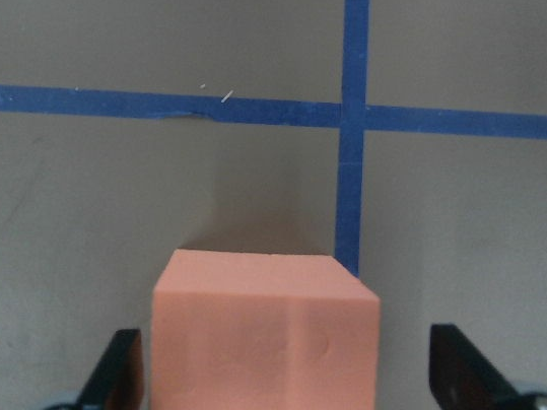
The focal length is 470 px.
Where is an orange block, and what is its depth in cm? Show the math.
Pixel: (256, 331)
Edge pixels: (152, 329), (378, 333)
Size in pixels = sqrt((378 - 152)^2 + (333 - 329)^2) = 226 px
Real size ≈ 6.0 cm
Distance from the camera = focal length * real size / size in pixels = 470 * 6.0 / 226 = 12.5 cm
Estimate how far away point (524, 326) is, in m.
0.19
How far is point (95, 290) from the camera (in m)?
0.18
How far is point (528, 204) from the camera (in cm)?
19.1
